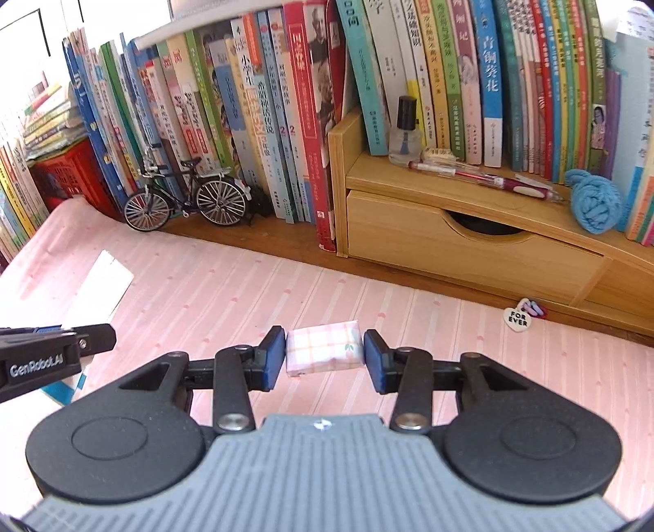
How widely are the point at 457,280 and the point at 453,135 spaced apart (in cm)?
13.2

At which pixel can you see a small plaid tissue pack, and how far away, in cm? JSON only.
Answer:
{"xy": [325, 351], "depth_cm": 13.7}

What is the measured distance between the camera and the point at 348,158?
24.0cm

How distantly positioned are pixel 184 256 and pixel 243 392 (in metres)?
0.290

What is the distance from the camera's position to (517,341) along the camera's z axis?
217 millimetres

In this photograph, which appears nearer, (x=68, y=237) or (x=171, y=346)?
(x=171, y=346)

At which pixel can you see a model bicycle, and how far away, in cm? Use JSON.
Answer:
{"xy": [189, 200], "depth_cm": 33.5}

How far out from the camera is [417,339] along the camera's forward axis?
23.4 centimetres

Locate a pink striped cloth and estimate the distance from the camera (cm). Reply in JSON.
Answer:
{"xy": [408, 294], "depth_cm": 26.5}

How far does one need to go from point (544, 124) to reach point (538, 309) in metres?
0.169

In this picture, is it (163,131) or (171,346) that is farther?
(163,131)

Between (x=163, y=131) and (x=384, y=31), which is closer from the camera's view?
(x=384, y=31)

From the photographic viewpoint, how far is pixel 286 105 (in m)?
0.250

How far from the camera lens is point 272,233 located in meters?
0.345

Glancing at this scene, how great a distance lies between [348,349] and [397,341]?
112mm

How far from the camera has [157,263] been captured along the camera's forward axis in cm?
31.8

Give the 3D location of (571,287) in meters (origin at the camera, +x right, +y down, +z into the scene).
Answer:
(0.224, 0.023, 0.208)

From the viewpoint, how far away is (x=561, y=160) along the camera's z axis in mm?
205

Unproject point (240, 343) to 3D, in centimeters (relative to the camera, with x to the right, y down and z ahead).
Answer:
(-7.1, 6.9, 24.6)

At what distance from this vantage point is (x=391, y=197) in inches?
9.38
